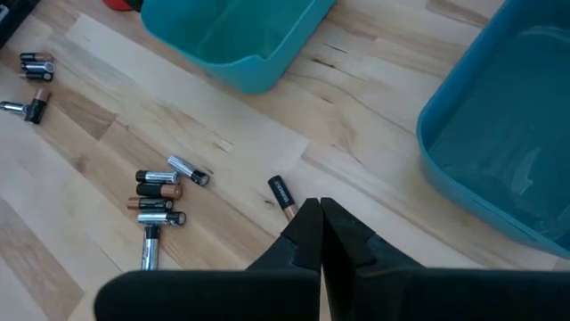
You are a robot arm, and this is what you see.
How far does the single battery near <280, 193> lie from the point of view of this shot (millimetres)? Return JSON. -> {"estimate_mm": 266}
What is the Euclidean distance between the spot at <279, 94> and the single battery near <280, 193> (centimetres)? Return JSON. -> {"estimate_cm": 11.1}
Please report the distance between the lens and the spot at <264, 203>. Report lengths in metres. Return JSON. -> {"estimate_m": 0.281}
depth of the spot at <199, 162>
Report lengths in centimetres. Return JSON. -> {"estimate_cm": 31.1}
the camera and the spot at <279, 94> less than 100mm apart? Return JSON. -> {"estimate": false}
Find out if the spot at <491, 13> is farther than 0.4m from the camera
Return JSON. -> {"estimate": false}
